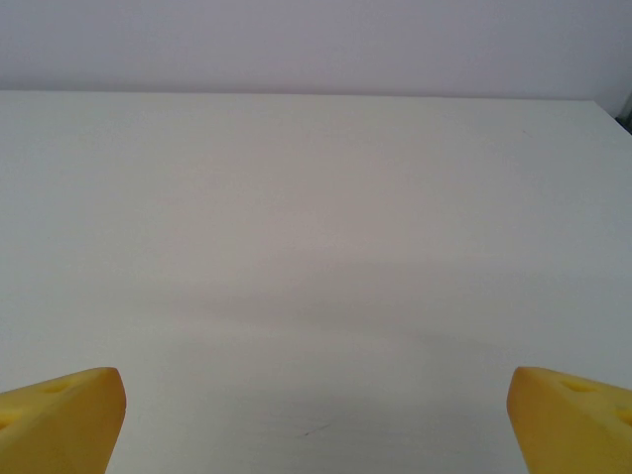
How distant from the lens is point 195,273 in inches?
9.85

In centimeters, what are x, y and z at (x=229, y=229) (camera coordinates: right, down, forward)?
(-6.3, -0.5, 28.2)

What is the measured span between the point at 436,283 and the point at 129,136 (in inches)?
12.88

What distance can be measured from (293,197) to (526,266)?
0.572 ft

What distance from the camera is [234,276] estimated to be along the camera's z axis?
9.79 inches

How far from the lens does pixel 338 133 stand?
1.277 ft

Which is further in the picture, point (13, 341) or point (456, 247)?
point (456, 247)

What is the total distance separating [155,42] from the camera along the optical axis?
44.5cm

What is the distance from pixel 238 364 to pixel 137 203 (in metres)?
0.17

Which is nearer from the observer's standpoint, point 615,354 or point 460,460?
point 460,460

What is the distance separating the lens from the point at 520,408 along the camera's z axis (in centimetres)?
9.1

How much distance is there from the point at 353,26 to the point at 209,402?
15.49 inches

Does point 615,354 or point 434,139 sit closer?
point 615,354

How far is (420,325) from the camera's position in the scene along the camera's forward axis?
220 mm

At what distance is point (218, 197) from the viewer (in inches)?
12.22

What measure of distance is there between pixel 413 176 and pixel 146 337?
239 mm

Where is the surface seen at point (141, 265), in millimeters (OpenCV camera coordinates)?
(-115, 19, 256)

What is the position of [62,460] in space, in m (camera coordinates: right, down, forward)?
(-0.047, 0.042, 0.072)

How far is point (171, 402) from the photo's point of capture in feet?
0.61

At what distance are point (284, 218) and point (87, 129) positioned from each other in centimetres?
25.9

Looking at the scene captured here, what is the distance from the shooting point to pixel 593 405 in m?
0.07

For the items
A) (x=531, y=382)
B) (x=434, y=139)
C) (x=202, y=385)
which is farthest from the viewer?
(x=434, y=139)

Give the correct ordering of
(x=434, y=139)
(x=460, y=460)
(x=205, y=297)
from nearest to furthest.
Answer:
(x=460, y=460)
(x=205, y=297)
(x=434, y=139)
